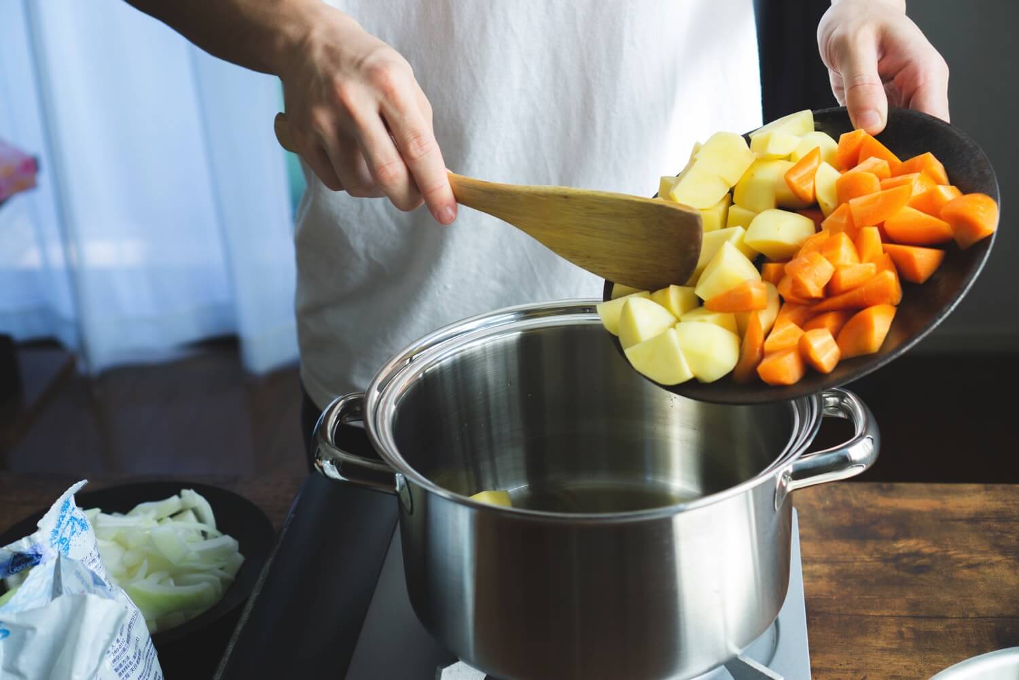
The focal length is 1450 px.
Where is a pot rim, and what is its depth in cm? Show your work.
Position in the image: (517, 324)
Opposite edges: (375, 377), (799, 455)
Span in the image = √((799 - 375)² + (455 - 377)²) = 431 px
Real span ≈ 26.6 cm
Distance from the camera = focal length · real span / span in the image = 1450 · 26.6 / 431 = 89.5 cm
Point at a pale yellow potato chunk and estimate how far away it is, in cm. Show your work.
Position in the image: (660, 359)
Opposite edges: (631, 347), (693, 373)
Span in the image = √((693 - 631)² + (373 - 347)²) = 67 px
Real span ≈ 3.9 cm
Distance from the camera = focal length · real span / span in the image = 1450 · 3.9 / 67 = 84.4 cm
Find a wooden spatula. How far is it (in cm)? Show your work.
Position in the image: (587, 226)
Opposite edges: (278, 134), (697, 257)
Span in the image = √((697 - 278)² + (257 - 134)²) = 437 px
Real span ≈ 26.6 cm
Distance from the camera = focal length · real span / span in the image = 1450 · 26.6 / 437 = 88.3 cm
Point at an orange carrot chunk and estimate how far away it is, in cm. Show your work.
Position in the image: (865, 294)
Opposite edges: (811, 310), (900, 285)
Span in the image = √((900 - 811)² + (310 - 285)²) = 92 px
Real span ≈ 5.2 cm
Distance from the camera = focal length · real span / span in the image = 1450 · 5.2 / 92 = 82.0 cm
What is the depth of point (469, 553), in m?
0.764
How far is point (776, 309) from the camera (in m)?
0.845
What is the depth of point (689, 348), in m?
0.826
